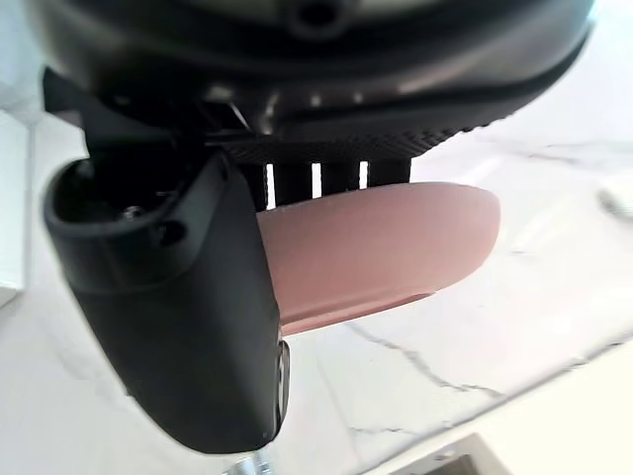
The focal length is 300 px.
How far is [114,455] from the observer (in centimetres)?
61.8

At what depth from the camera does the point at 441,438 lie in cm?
44.3

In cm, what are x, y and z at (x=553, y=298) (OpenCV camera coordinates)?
(36.9, 8.8, 47.7)

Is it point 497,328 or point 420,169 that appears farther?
point 420,169

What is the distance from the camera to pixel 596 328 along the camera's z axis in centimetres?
44.6

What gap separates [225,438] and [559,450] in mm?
353

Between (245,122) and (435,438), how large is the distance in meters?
0.543

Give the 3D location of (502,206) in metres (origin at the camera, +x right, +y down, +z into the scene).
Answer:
(0.330, -0.067, 0.547)

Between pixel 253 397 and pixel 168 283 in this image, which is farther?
pixel 253 397

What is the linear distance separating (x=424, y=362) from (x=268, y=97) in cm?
54.0

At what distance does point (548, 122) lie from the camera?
1.867 ft

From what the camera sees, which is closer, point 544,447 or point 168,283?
point 168,283

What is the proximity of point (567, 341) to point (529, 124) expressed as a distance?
40.1 cm

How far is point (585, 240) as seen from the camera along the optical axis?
48.7cm

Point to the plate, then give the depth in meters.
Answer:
[387,247], 0.080 meters

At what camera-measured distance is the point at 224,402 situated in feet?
0.205

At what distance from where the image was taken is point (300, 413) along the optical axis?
0.542 meters

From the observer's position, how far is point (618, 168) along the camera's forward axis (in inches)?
19.70
